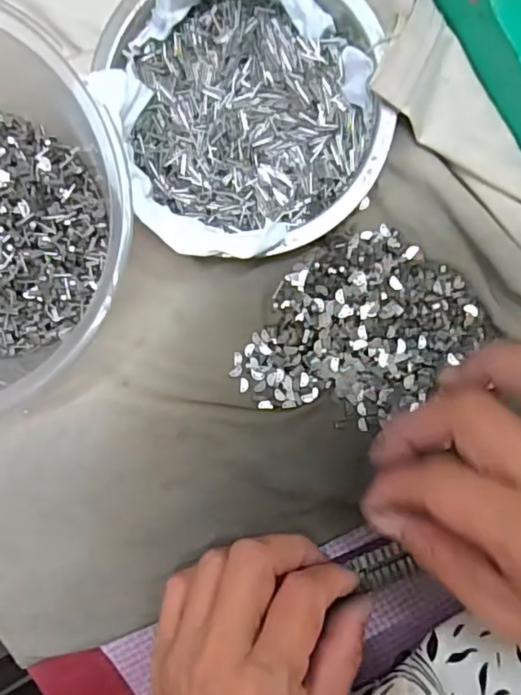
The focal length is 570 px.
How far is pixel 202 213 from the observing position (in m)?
0.250

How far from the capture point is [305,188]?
25.0cm

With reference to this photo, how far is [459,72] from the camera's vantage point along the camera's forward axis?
9.44 inches

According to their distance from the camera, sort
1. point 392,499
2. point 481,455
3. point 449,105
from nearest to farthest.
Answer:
point 481,455, point 392,499, point 449,105

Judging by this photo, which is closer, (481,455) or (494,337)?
(481,455)

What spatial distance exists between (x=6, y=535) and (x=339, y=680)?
15.8 cm

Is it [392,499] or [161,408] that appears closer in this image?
[392,499]

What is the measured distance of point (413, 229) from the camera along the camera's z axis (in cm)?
25.8

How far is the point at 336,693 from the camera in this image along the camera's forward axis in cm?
22.4

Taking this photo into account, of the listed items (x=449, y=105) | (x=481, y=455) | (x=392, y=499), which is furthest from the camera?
(x=449, y=105)

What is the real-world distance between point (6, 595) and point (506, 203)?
0.926ft

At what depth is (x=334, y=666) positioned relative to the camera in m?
0.228

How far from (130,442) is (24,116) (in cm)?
14.6

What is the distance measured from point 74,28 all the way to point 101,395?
160 millimetres

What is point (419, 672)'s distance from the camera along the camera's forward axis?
21.9 centimetres

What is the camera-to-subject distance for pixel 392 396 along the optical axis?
10.29 inches

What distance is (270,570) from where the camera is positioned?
22.1 cm

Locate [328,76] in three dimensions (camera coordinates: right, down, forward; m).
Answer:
(0.029, -0.116, 0.250)

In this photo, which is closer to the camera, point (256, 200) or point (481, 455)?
point (481, 455)

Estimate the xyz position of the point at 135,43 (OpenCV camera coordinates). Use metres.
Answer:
(-0.052, -0.126, 0.244)

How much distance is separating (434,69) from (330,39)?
47 mm

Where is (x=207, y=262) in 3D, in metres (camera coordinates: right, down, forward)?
(-0.024, -0.038, 0.258)

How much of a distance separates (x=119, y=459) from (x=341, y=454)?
0.334ft
